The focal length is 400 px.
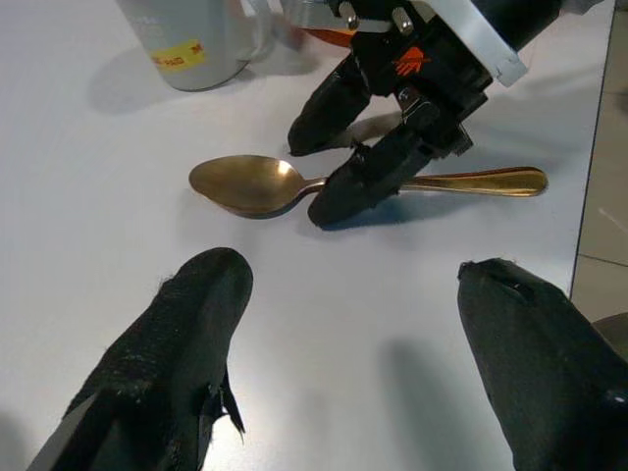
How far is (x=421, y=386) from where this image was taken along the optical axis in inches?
6.48

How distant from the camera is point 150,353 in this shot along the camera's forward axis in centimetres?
6.1

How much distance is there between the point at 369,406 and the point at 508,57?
0.460 ft

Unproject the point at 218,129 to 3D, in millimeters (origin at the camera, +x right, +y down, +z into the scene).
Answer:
(-65, -72, 268)

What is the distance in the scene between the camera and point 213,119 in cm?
27.4

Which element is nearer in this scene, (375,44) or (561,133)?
(375,44)

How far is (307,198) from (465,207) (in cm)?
8.4

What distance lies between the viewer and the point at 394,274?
192 millimetres

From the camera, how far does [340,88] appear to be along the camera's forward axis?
0.219 metres

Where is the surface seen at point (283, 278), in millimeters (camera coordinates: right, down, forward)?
(-16, 21, 203)

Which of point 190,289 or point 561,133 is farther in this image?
point 561,133

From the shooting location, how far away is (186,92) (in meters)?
0.295

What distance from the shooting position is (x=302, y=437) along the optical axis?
16.3 centimetres

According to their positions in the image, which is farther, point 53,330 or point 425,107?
point 53,330

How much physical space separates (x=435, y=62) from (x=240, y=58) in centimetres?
16.6

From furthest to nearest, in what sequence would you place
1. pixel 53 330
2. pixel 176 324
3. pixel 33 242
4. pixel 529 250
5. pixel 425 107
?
pixel 33 242
pixel 53 330
pixel 529 250
pixel 425 107
pixel 176 324

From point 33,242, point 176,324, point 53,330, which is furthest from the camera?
point 33,242

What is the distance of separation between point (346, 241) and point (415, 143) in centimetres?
6.1

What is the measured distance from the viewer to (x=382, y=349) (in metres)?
0.176

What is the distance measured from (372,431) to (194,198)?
160 mm

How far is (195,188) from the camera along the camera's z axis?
0.239 metres

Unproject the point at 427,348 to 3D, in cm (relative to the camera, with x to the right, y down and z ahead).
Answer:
(4.8, 4.8, 17.2)

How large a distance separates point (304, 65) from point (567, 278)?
0.214 m
